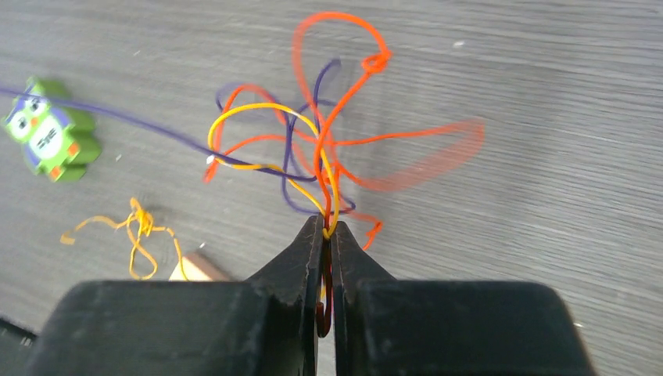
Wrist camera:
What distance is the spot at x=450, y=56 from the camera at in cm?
19.0 cm.
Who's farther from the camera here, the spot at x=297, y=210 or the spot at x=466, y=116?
The spot at x=297, y=210.
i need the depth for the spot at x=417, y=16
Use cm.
19.2 cm.
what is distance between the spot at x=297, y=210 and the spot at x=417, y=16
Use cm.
13.7 cm.
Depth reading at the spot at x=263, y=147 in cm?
22.4 cm.
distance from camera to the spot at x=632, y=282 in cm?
17.7 cm.
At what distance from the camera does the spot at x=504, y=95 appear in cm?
18.5 cm.
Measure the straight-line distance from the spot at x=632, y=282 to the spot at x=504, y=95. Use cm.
11.9 cm.
